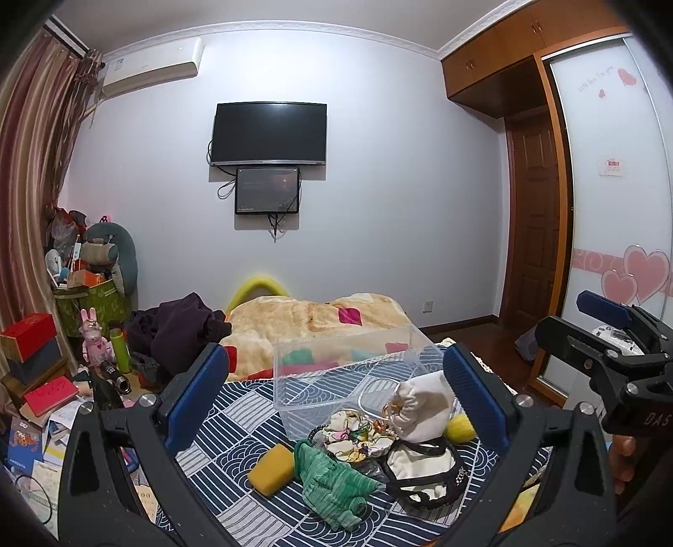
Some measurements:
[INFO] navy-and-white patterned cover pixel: x=236, y=425
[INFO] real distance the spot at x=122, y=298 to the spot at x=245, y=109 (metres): 1.43
